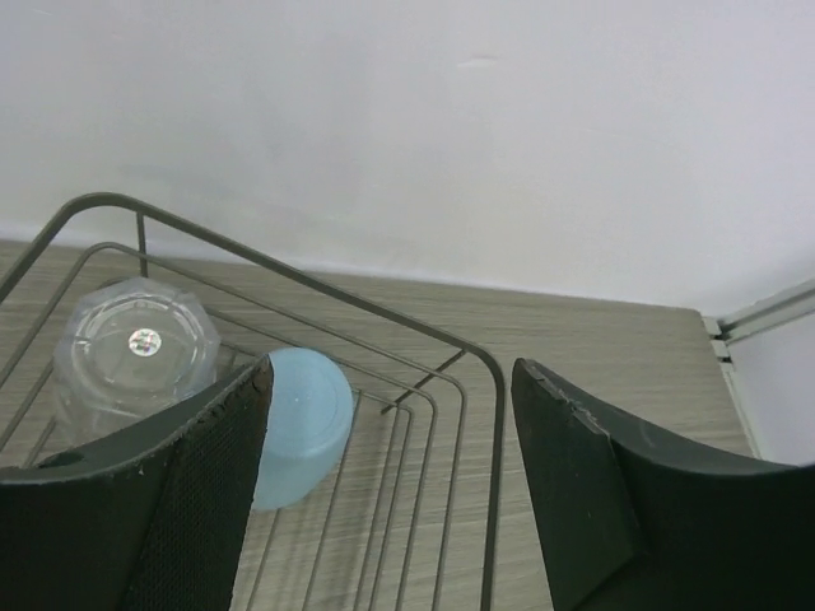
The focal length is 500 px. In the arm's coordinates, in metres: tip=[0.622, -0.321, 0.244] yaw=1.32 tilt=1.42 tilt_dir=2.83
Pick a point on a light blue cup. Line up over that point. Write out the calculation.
Light blue cup: pixel (312, 400)
Going straight down, the gripper lands at: (319, 443)
Offset right in the picture ≈ -0.005 m
Offset up in the picture ≈ 0.019 m
Picture right, in the arm's axes = (cos(yaw), sin(yaw)) = (cos(1.32), sin(1.32)) = (0.248, 0.969)
Picture up, in the arm's axes = (-sin(yaw), cos(yaw)) = (-0.969, 0.248)
Move = offset right · picture right + offset up · picture up = -0.005 · (0.248, 0.969) + 0.019 · (-0.969, 0.248) = (-0.020, 0.000) m
Target = tip + move = (0.622, -0.321) + (-0.020, 0.000) = (0.602, -0.321) m
Length of the move = √((-0.020)² + 0.000²) = 0.02000 m
Lined up to begin with (within 0.02 m)? 0.02000 ≥ 0.02, so no
